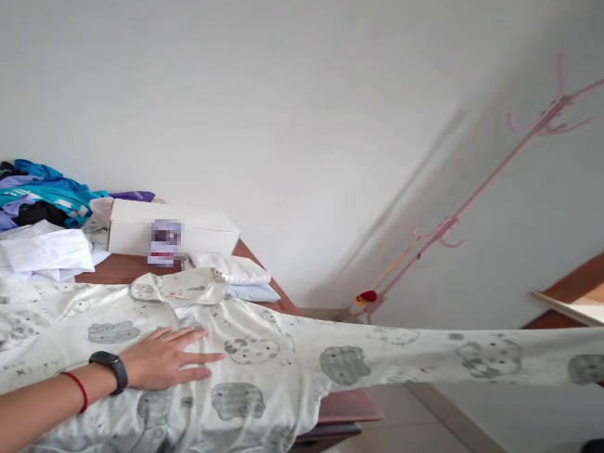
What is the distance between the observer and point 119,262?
59.2 cm

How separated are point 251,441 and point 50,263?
53.4 cm

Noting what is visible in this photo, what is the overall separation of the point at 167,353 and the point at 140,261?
15.15 inches

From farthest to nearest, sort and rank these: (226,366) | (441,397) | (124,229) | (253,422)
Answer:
(441,397) > (124,229) > (226,366) > (253,422)

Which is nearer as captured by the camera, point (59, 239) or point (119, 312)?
point (119, 312)

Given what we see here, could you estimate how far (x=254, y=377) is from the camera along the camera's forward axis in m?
0.41

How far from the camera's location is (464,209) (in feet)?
4.95

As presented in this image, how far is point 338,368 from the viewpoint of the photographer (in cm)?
44.0

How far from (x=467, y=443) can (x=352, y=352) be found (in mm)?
1514

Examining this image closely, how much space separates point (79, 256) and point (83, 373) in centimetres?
37.1

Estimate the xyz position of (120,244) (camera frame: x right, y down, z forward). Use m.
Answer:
(-0.436, 0.050, 0.618)

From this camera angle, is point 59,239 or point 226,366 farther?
point 59,239

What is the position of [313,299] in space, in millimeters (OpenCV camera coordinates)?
(63, 548, 1714)

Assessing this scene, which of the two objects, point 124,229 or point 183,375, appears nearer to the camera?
point 183,375

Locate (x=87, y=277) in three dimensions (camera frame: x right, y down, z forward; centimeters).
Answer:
(-43.3, 13.4, 48.1)

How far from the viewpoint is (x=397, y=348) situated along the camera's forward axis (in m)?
0.48

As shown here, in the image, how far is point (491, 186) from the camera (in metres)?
1.48

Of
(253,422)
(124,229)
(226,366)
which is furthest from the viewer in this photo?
(124,229)

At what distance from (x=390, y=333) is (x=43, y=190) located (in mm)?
946

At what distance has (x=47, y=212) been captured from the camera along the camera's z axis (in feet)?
1.95

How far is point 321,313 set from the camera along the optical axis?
1.80 m

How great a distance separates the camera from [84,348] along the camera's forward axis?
0.32 meters

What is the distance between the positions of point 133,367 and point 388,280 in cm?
143.8
